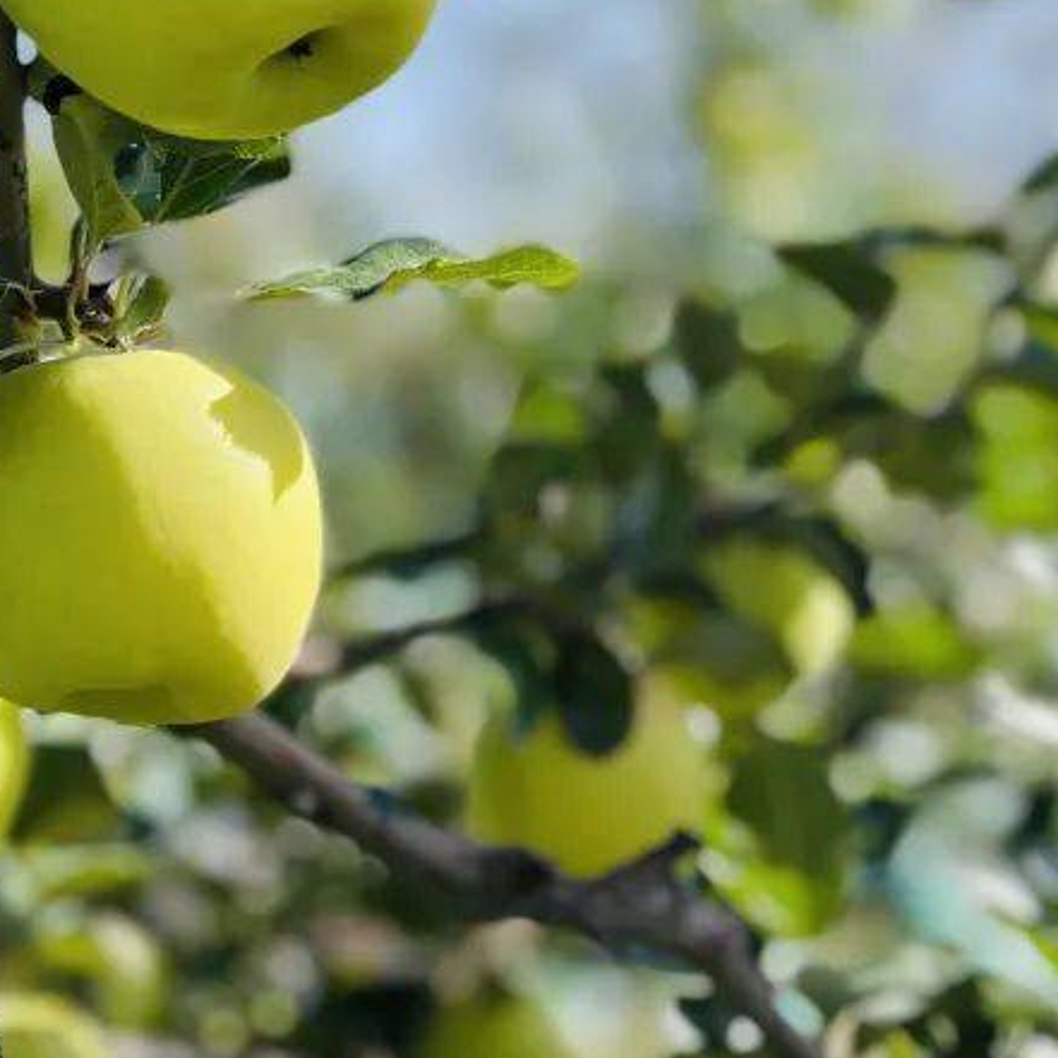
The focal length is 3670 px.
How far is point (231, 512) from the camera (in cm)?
56.9
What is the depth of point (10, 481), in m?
0.566
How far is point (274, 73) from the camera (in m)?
0.536
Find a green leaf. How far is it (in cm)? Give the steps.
Location: (423, 267)
Edges: (245, 291), (574, 262)
Size in the image = √((574 - 245)² + (291 - 262)²) = 330 px
Real size ≈ 5.2 cm
Depth = focal length · real size / size in the image = 3670 · 5.2 / 330 = 57.8 cm
